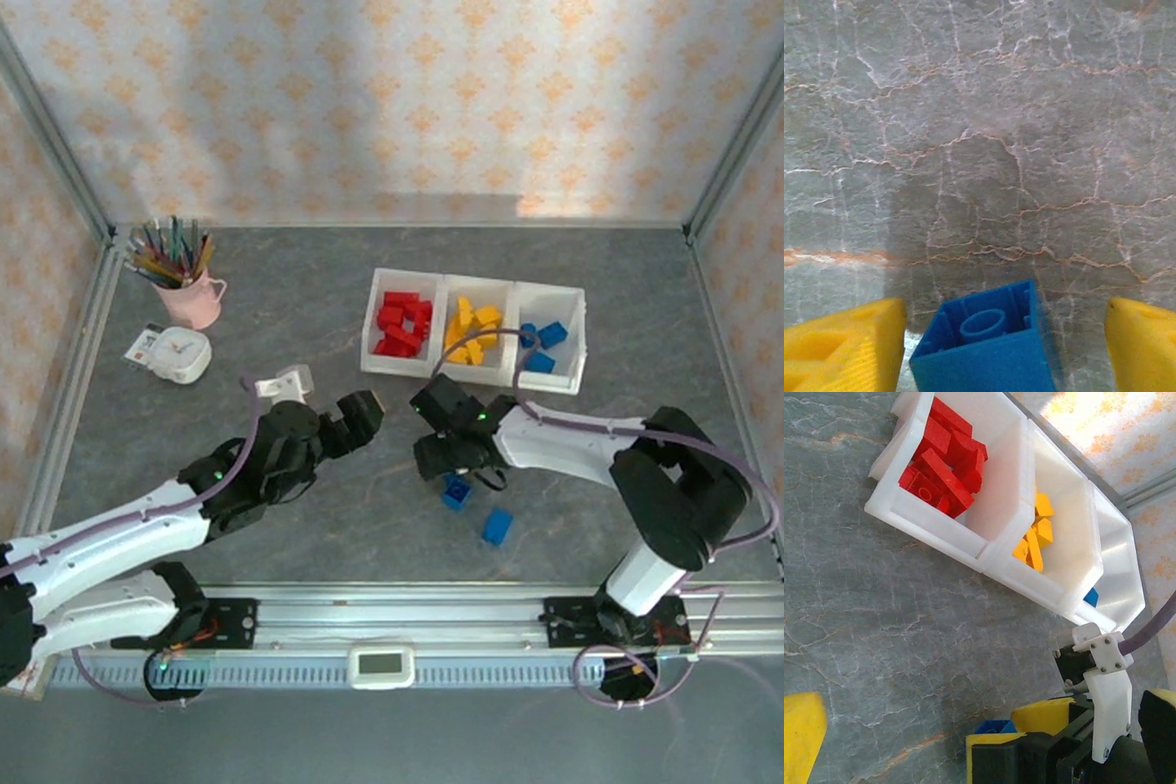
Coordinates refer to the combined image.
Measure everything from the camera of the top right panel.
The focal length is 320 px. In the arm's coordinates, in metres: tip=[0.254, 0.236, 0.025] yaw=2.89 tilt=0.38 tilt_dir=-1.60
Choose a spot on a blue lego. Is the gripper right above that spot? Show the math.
Blue lego: pixel (981, 347)
Going straight down, the gripper lands at: (1006, 313)
Error right in the image ≈ -0.004 m
Error up in the image ≈ 0.002 m
Image right, in the arm's axes = (cos(yaw), sin(yaw)) = (cos(2.89), sin(2.89)) = (-0.969, 0.249)
Image up, in the arm's axes = (-sin(yaw), cos(yaw)) = (-0.249, -0.969)
Move = error right × image right + error up × image up = -0.004 × (-0.969, 0.249) + 0.002 × (-0.249, -0.969) = (0.003, -0.003) m
New position = tip + move = (0.254, 0.236) + (0.003, -0.003) = (0.257, 0.233) m
Distance to move = √(0.003² + (-0.003)²) = 0.004 m
Lined up (within 0.02 m)? 0.004 < 0.02, so yes
